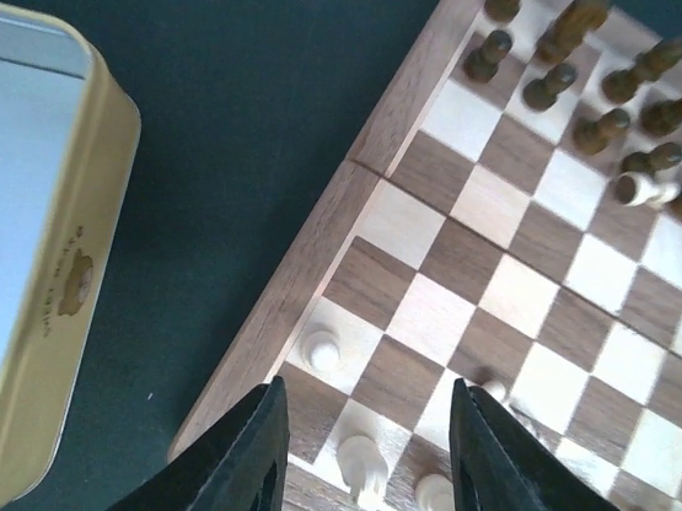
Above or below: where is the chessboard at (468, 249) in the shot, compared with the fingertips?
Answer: above
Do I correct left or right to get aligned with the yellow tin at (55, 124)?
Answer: left
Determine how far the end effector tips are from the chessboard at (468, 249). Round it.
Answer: roughly 13 cm
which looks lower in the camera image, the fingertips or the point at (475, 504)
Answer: the point at (475, 504)
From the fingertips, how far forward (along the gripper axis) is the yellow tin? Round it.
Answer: roughly 14 cm
